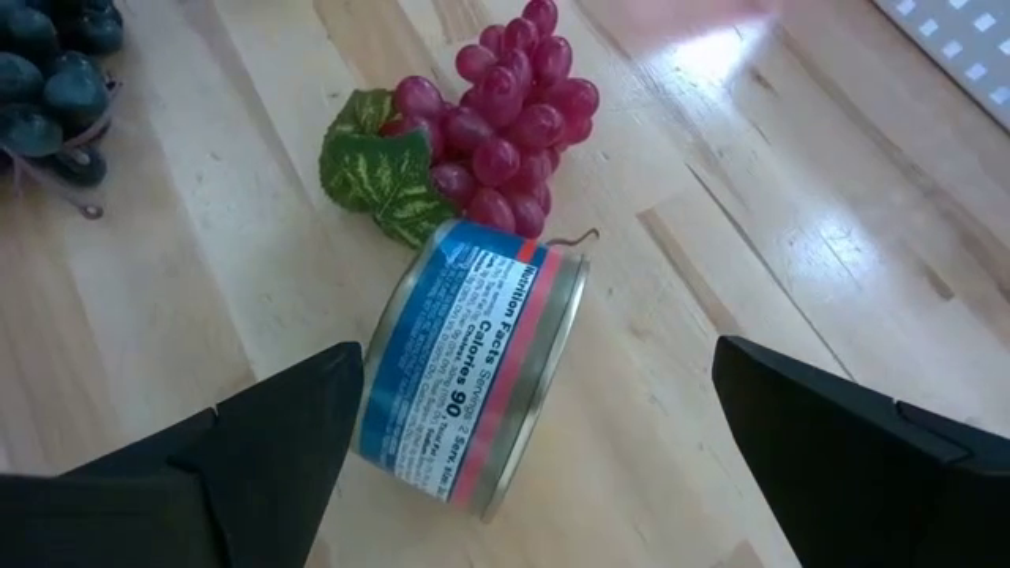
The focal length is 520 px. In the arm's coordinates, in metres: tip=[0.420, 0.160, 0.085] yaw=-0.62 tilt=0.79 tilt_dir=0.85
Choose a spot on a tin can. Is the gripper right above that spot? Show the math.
Tin can: at (471, 388)
Going straight down, the gripper lands at: (541, 381)
Gap right in the image ≈ -0.017 m
Gap up in the image ≈ -0.001 m
Image right, in the arm's axes = (cos(yaw), sin(yaw)) = (cos(-0.62), sin(-0.62)) = (0.814, -0.581)
Image up, in the arm's axes = (-sin(yaw), cos(yaw)) = (0.581, 0.814)
Move = gap right * image right + gap up * image up = -0.017 * (0.814, -0.581) + (-0.001) * (0.581, 0.814) = (-0.014, 0.009) m
Goal = tip + move = (0.420, 0.160) + (-0.014, 0.009) = (0.406, 0.169) m
Distance to move = sqrt((-0.014)^2 + 0.009^2) = 0.017 m
Lined up (within 0.02 m)? 0.017 < 0.02, so yes
